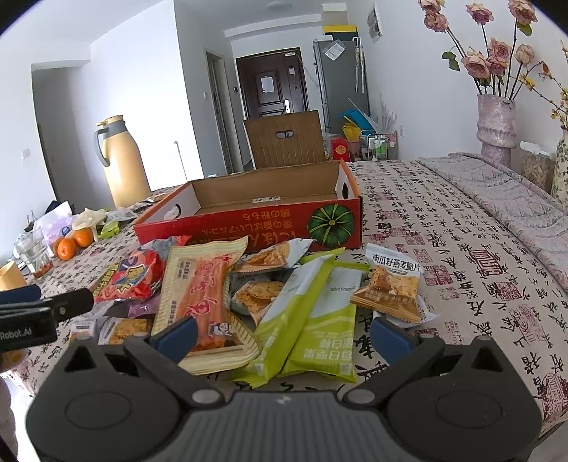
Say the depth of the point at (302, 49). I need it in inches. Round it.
141
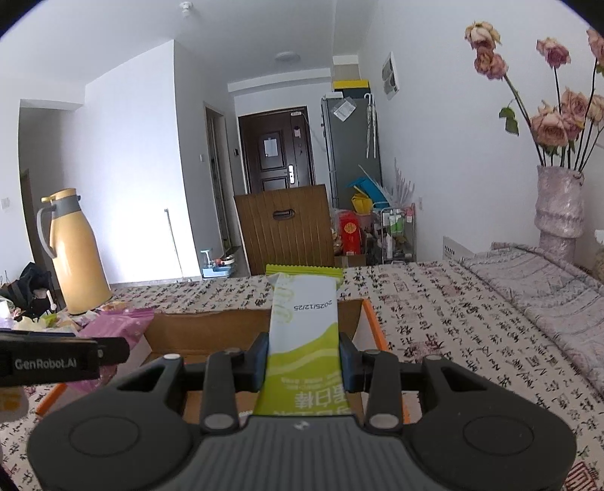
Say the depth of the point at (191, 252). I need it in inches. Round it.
108
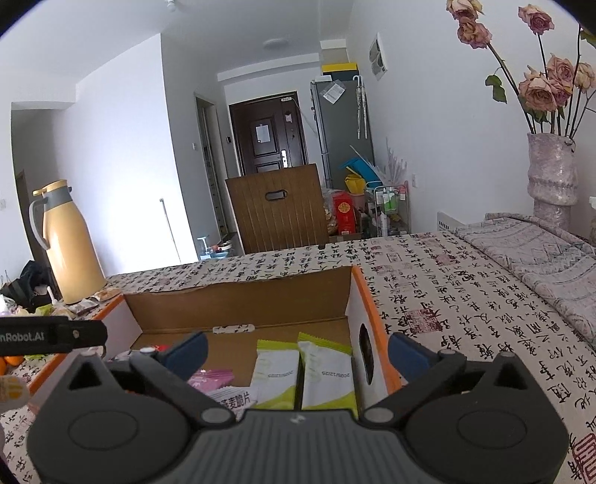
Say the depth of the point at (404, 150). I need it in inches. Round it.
69
